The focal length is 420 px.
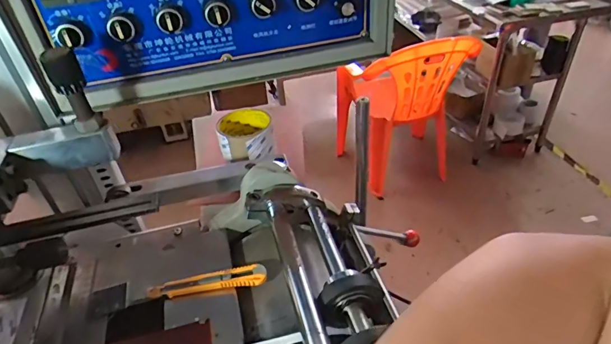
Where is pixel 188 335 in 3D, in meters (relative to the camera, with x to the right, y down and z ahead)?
(-0.119, 0.166, 0.427)

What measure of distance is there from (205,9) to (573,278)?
0.44 m

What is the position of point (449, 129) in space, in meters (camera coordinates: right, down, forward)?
(0.763, -0.225, 2.233)

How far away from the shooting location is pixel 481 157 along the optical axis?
2.14m

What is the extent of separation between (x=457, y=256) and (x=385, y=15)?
135.2cm

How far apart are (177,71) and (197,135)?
10.78 inches

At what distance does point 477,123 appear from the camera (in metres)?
2.20

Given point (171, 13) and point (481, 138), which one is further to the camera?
point (481, 138)

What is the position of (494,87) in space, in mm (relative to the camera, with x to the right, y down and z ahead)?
(950, -424, 2113)

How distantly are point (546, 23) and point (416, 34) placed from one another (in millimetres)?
979

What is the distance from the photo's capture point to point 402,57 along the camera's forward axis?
64.02 inches

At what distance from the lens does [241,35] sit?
518 millimetres

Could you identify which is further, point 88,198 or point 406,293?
point 406,293

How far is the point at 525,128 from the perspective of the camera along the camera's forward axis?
2072 millimetres

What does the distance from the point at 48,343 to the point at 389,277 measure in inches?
50.71

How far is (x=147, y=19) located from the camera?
480 millimetres

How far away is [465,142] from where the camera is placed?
2192mm

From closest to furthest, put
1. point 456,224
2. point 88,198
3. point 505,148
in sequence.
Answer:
point 88,198 < point 456,224 < point 505,148

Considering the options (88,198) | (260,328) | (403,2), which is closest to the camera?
(260,328)

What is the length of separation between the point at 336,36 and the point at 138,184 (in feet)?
1.04

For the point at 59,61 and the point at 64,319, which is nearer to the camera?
the point at 59,61

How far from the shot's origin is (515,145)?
202.2 centimetres

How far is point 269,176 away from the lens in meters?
0.52
